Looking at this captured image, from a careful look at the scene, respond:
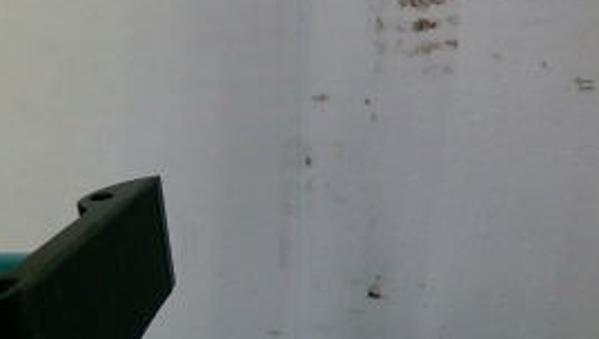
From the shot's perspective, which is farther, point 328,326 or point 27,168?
point 27,168

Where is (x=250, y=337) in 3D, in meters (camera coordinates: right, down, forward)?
(-0.026, 0.090, 0.262)

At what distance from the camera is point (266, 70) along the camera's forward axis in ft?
0.80

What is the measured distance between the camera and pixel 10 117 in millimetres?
277

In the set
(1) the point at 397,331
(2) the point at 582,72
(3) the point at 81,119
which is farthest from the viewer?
(3) the point at 81,119

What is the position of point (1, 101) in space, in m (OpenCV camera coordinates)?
(-0.157, -0.036, 0.277)

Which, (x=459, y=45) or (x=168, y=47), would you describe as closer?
(x=459, y=45)

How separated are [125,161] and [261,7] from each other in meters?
0.11

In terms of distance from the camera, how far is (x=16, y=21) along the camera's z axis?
270 mm

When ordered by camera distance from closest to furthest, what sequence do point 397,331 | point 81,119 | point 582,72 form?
point 582,72 < point 397,331 < point 81,119

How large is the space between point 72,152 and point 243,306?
4.80 inches

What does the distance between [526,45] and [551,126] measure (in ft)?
0.13

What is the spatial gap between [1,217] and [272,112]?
0.16 metres

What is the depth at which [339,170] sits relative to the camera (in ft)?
0.79

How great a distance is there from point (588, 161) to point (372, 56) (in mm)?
115

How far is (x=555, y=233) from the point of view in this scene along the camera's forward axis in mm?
223

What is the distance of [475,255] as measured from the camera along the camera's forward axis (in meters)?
0.23

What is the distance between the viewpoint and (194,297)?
26.6cm

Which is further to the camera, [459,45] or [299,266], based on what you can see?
[299,266]

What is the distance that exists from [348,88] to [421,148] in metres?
0.05

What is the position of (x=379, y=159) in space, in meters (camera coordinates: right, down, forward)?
(0.040, -0.005, 0.237)

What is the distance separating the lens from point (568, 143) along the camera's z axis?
0.22 meters

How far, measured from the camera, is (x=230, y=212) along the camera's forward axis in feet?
0.84
